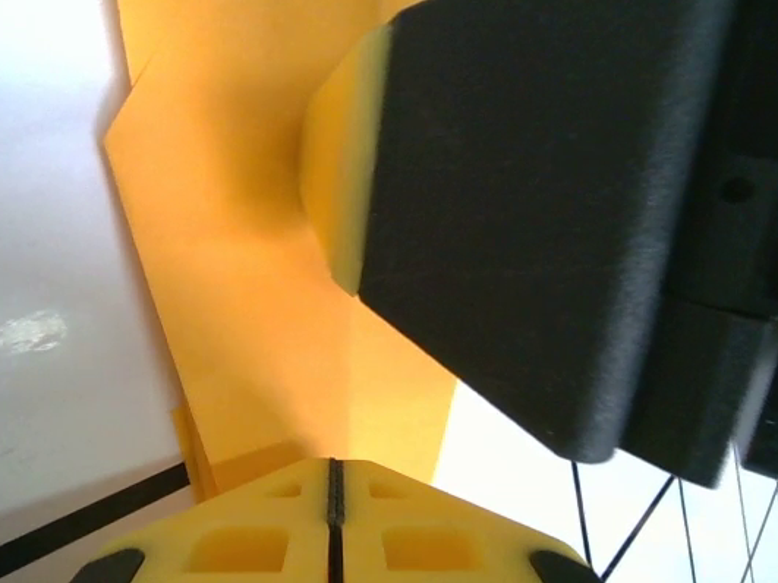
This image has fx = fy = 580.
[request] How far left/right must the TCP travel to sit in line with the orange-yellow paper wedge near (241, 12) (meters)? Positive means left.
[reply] +0.02
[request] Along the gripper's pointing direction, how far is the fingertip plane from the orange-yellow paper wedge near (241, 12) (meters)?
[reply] 0.05
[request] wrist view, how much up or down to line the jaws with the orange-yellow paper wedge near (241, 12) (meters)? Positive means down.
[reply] -0.07
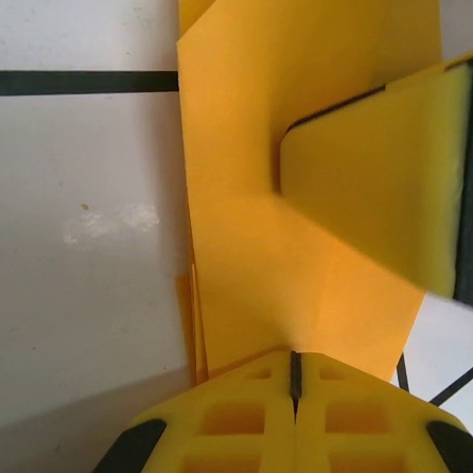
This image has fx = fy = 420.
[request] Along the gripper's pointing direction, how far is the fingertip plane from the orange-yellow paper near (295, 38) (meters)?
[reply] 0.03
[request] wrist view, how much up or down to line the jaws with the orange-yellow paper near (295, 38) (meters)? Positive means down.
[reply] -0.07
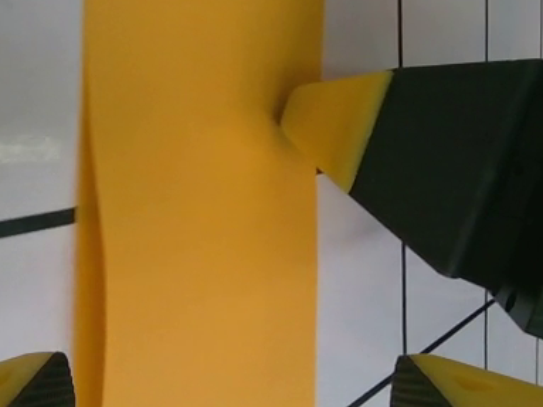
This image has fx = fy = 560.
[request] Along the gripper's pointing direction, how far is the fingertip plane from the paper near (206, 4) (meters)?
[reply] 0.10
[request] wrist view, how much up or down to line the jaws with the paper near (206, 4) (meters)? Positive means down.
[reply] -0.04
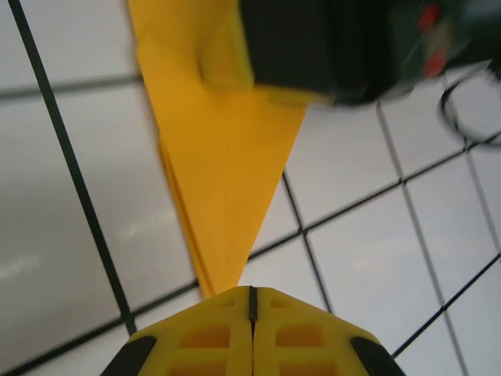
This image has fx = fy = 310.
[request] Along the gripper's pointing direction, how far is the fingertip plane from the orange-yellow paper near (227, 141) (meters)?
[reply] 0.09
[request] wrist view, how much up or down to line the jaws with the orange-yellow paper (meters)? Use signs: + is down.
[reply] -0.02
